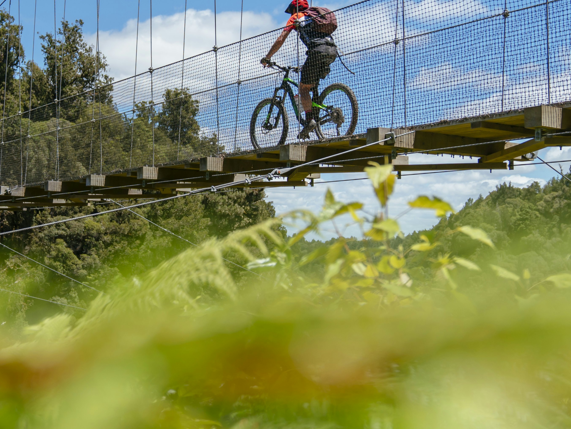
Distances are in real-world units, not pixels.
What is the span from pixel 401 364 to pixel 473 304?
11 centimetres

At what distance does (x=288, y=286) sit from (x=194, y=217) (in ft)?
54.9

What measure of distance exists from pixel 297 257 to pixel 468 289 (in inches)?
5.9

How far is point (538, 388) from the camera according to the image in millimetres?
520

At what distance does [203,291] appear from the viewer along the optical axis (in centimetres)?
68

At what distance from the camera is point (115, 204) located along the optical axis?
15.1m

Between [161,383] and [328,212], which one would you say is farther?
[328,212]

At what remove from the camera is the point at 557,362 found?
523mm

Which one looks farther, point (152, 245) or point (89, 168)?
point (89, 168)

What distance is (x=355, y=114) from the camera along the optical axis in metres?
7.08

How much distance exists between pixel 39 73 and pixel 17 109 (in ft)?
14.8

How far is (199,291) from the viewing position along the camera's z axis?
2.25ft

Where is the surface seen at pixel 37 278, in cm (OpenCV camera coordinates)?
(-38, 10, 120)

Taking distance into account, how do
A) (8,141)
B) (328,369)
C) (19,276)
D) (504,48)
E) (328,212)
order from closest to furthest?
1. (328,369)
2. (328,212)
3. (19,276)
4. (504,48)
5. (8,141)

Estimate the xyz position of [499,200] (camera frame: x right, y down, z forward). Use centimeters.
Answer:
(29, -2, 114)

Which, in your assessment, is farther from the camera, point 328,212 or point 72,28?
point 72,28

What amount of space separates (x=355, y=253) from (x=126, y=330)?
0.20 metres

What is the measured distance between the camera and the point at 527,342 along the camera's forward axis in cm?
52

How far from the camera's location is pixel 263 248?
61 centimetres

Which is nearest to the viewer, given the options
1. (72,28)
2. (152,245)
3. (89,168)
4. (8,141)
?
(152,245)

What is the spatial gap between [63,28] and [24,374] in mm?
33496

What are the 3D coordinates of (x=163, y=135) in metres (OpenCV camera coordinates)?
(-1.39, -0.90, 9.08)

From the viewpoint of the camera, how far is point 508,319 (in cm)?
53
